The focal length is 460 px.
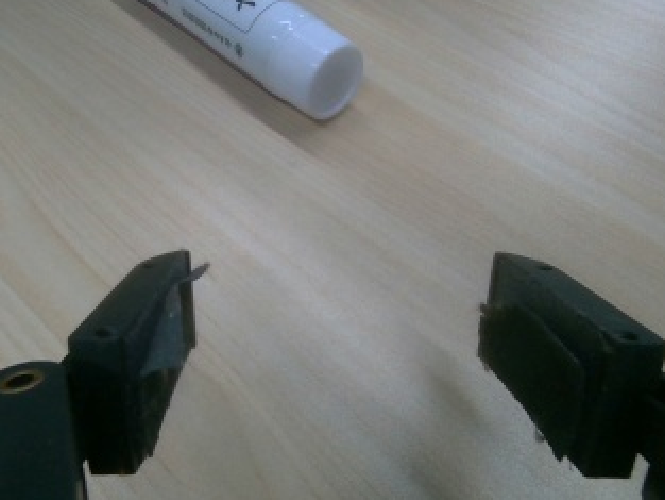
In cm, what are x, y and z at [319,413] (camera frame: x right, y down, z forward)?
(-0.4, 4.3, 12.2)

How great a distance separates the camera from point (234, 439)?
0.387 feet

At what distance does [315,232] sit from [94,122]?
9.9 centimetres

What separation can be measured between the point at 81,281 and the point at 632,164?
0.186 m

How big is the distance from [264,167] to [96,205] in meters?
0.059

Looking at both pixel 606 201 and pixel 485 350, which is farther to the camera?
pixel 606 201

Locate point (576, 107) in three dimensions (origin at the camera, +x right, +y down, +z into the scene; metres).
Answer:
(0.090, -0.053, 0.178)

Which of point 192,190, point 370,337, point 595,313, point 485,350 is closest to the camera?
point 595,313

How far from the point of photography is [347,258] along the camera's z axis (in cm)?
14.5

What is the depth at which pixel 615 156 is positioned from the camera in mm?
167

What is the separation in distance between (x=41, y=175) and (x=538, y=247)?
171mm

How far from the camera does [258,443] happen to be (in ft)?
0.387

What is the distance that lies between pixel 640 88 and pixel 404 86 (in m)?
0.089

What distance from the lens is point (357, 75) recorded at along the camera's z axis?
16.3 centimetres

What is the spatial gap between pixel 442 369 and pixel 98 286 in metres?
0.105

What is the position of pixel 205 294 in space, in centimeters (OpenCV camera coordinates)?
(-3.9, 1.3, 13.7)

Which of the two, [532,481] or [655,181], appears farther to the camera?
[655,181]

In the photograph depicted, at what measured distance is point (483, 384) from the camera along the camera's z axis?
128 millimetres

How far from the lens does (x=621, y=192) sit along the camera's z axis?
0.159 meters

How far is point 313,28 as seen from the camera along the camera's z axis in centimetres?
15.1

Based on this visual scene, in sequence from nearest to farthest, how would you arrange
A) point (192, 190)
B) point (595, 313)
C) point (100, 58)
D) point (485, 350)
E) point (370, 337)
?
point (595, 313)
point (485, 350)
point (370, 337)
point (192, 190)
point (100, 58)

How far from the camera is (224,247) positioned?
0.145 m

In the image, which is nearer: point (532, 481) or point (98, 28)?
point (532, 481)
